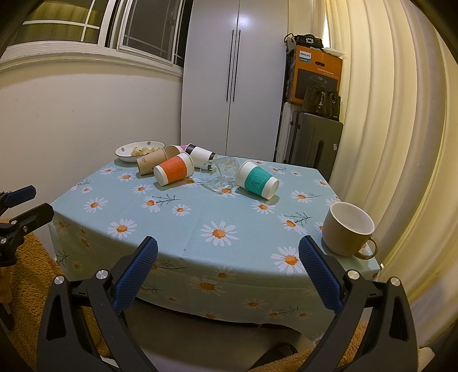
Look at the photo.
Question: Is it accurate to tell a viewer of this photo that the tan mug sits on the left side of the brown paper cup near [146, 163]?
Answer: no

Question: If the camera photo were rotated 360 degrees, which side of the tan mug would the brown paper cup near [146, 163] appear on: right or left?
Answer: left

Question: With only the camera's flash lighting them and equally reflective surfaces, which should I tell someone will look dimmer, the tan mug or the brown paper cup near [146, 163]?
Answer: the brown paper cup

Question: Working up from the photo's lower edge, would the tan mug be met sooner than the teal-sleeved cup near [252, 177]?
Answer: yes

